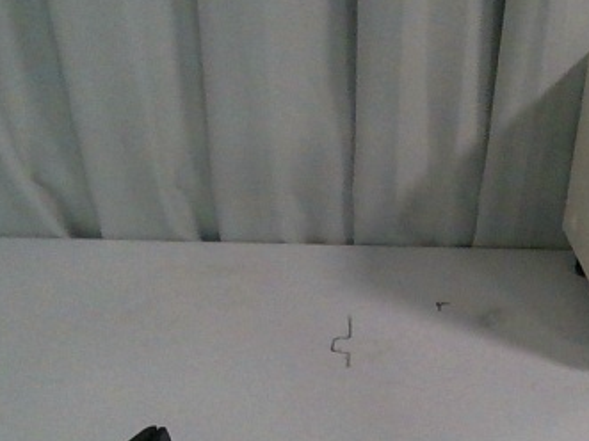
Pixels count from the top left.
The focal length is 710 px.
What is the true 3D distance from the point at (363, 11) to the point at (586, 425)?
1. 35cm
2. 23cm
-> 1. 35cm
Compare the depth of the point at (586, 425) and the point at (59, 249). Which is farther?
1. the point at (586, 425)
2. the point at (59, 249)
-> 2. the point at (59, 249)
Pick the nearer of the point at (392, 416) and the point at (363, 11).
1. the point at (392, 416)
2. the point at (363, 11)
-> 1. the point at (392, 416)
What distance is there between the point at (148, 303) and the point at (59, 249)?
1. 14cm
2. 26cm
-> 1. 14cm
